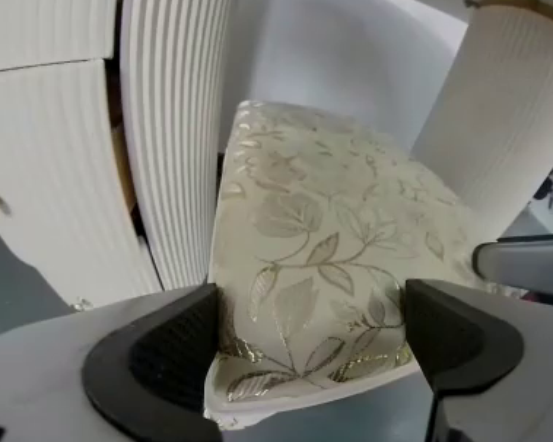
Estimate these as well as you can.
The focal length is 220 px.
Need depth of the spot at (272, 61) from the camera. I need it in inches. ~20.6 inches
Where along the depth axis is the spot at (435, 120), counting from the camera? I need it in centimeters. ~31.9 centimeters
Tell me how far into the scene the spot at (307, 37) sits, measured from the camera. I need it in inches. ~18.4 inches
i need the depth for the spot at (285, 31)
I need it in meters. ~0.462 meters
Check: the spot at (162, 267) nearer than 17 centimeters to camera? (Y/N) N
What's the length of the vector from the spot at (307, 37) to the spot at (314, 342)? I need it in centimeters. ~66.8 centimeters
